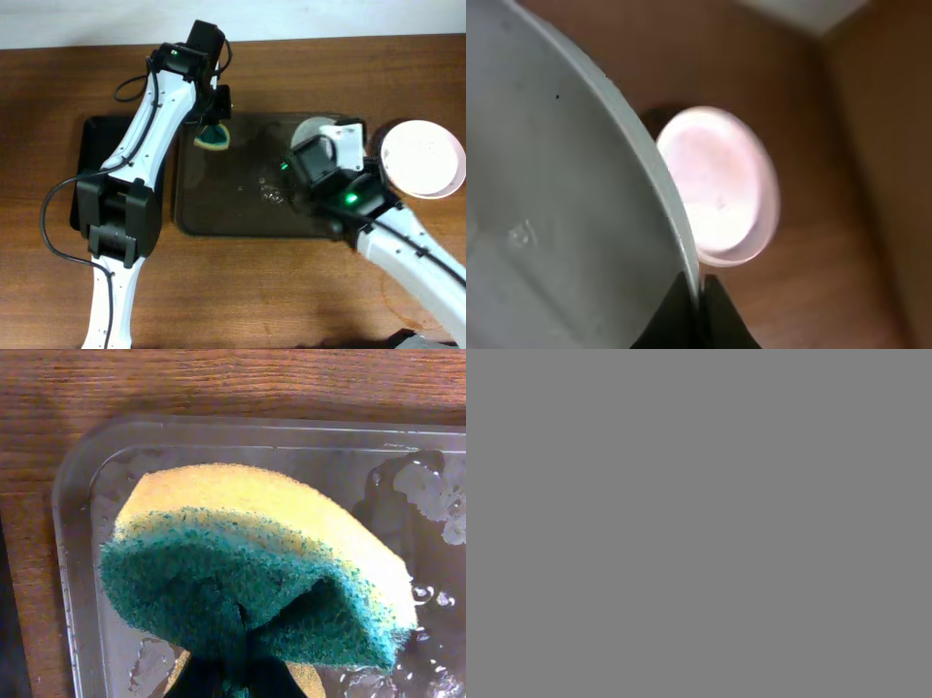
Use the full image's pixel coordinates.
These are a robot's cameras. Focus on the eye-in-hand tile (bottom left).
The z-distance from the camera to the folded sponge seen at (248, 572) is 0.071 metres.
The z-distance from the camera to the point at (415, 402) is 0.191 metres.
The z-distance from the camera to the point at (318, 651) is 0.080 metres.
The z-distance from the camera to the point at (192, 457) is 0.178 metres.
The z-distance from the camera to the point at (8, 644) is 0.170 metres.
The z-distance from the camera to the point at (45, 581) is 0.185 metres.
